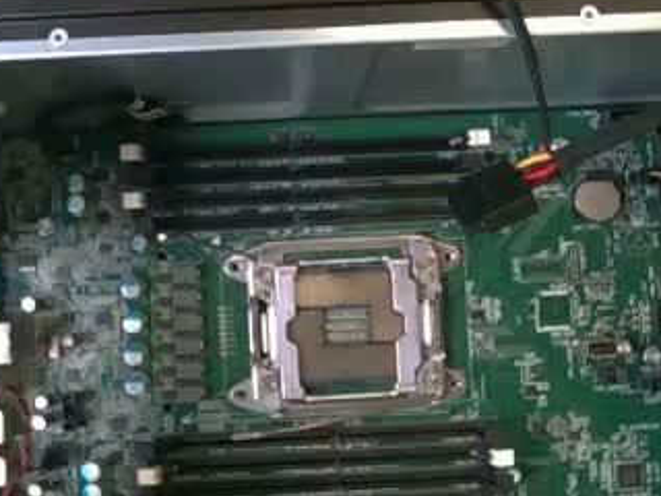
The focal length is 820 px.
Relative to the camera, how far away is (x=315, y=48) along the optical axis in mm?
214

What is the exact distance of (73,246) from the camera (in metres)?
0.356

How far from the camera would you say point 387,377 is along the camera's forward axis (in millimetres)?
357

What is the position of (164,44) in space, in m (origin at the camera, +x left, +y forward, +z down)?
(0.043, 0.209, -0.053)

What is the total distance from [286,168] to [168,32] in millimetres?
153

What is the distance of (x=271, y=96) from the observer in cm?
32.8

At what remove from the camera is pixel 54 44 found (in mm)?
208

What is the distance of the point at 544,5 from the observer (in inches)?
8.50

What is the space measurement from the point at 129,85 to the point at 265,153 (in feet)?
0.257

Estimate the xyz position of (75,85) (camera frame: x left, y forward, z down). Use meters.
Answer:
(0.092, 0.289, -0.059)

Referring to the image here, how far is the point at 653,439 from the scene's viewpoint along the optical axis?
362 millimetres

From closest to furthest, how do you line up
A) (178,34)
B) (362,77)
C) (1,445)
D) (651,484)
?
(178,34), (362,77), (1,445), (651,484)

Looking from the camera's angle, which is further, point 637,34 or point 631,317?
point 631,317

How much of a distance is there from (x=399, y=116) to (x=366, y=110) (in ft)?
0.058

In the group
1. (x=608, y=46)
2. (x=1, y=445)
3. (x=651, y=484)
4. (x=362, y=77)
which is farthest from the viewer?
(x=651, y=484)

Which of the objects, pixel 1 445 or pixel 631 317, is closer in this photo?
pixel 1 445

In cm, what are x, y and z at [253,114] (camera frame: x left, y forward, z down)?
(3.4, 35.8, -5.9)

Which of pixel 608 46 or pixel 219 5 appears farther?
pixel 608 46

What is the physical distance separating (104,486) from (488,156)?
0.725ft

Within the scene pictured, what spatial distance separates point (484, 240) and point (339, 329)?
7.5 cm

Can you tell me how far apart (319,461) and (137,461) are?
3.13 inches

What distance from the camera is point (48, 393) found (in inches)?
13.71

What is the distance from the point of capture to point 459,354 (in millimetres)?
361
